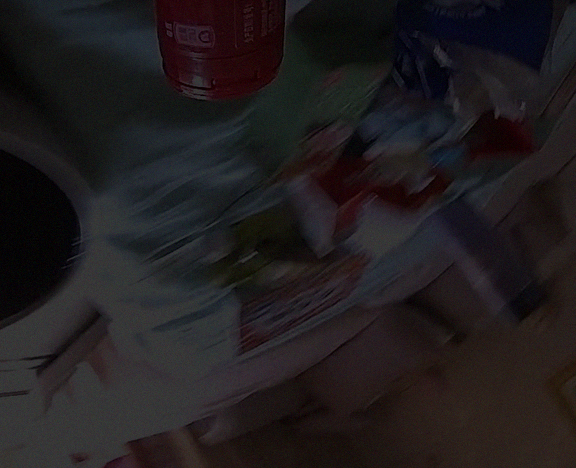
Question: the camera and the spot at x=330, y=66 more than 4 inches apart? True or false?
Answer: True

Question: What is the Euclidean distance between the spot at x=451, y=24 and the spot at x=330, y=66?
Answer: About 2.3 inches

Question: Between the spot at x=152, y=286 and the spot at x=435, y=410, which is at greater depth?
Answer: The spot at x=435, y=410

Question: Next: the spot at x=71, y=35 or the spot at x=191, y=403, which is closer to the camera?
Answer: The spot at x=71, y=35

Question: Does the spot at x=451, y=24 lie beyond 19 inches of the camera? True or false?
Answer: False

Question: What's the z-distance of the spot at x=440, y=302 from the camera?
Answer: About 93.7 inches

